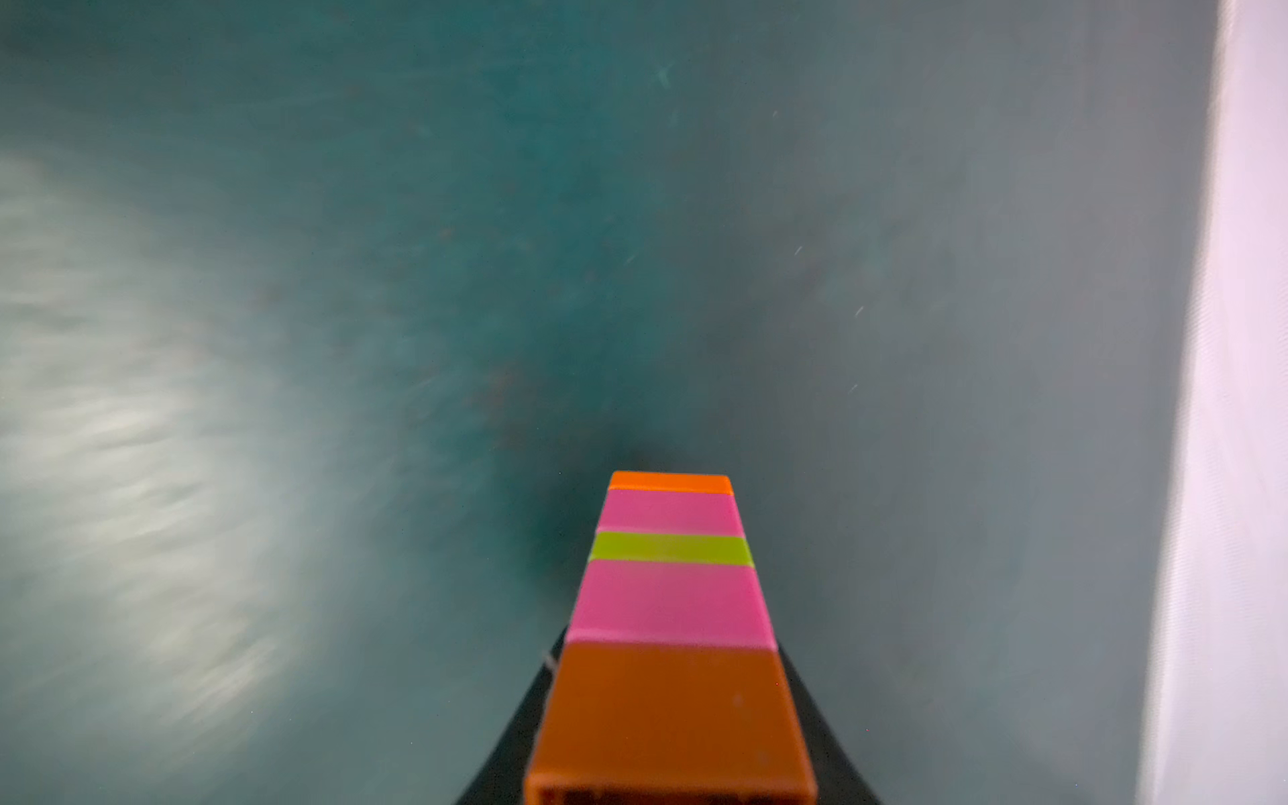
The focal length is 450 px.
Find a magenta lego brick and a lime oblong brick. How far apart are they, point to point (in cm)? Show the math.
Magenta lego brick: at (708, 515), depth ~ 10.2 cm
Lime oblong brick: at (731, 549), depth ~ 9.1 cm
Gap across the image ~ 0.5 cm
Depth gap = 10.2 - 9.1 = 1.1 cm
Straight-line distance = sqrt(gap across the image**2 + depth gap**2) = sqrt(0.5**2 + 1.1**2) = 1.2 cm
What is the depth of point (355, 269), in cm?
10.6
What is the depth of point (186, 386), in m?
0.096
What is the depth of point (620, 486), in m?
0.117
